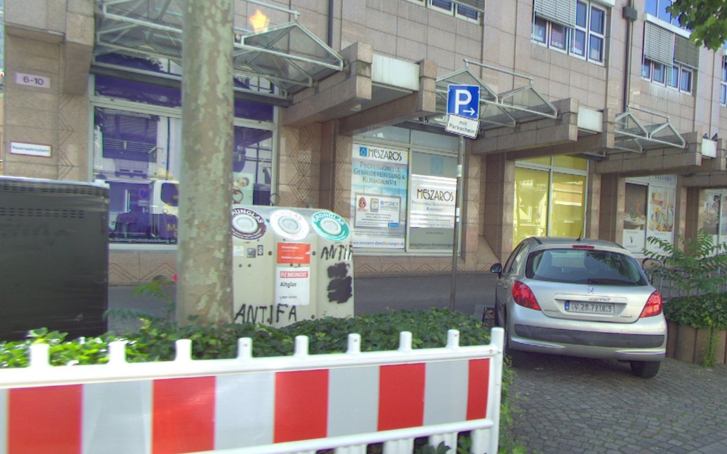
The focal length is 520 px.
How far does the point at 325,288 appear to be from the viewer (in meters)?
5.85

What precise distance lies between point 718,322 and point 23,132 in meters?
11.1

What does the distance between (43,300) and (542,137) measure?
10390mm

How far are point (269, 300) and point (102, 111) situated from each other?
693 cm

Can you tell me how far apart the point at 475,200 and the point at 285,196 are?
568cm

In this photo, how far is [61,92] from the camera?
31.3 ft

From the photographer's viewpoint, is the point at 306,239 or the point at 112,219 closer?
the point at 306,239

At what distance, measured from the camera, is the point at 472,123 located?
6857mm

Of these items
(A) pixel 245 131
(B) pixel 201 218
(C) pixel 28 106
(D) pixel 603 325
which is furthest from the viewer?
(A) pixel 245 131

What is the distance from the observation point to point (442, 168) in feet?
48.2

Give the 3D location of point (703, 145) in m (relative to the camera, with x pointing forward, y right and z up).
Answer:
(14.66, 9.89, 2.27)

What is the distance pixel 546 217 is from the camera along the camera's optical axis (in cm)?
1620

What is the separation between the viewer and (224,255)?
281 cm

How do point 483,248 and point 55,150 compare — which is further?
point 483,248

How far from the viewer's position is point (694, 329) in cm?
639

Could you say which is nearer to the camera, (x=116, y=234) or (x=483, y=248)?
(x=116, y=234)

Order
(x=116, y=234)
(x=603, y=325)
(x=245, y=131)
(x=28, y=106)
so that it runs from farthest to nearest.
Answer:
(x=245, y=131) → (x=116, y=234) → (x=28, y=106) → (x=603, y=325)

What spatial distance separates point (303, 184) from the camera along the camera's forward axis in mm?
12588

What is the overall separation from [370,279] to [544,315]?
256 inches

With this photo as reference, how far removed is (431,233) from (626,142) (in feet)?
22.9

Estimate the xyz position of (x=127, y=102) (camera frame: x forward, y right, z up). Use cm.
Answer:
(1022, -444, 225)

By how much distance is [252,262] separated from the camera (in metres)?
5.46

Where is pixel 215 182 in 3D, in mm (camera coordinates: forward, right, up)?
(2783, -770, 221)
